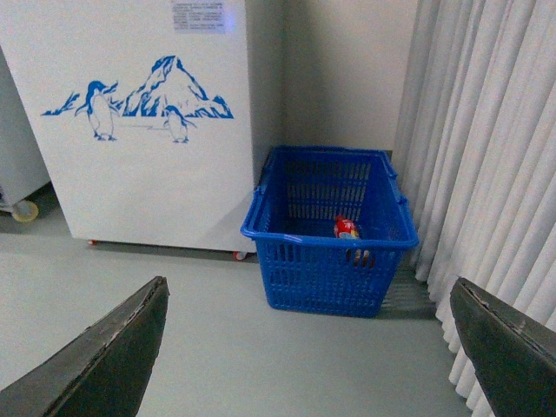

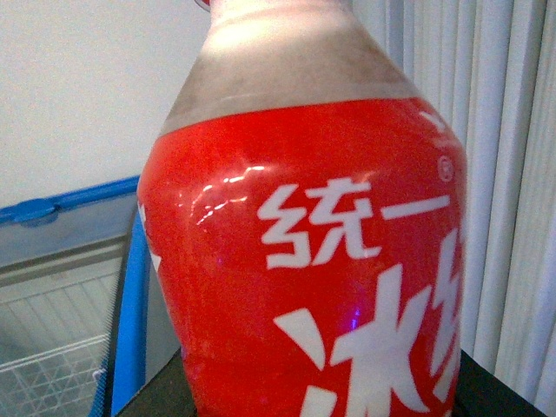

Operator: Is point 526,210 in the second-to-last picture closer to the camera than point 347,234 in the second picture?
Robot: No
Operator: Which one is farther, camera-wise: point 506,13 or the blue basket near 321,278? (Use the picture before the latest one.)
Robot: blue basket near 321,278
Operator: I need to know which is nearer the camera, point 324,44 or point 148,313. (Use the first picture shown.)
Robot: point 148,313
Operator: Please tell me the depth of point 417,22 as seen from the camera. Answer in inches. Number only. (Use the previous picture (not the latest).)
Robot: 34.9
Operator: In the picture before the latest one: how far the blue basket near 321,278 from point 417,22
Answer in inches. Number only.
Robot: 27.6
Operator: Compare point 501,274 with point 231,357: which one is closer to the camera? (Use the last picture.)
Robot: point 231,357
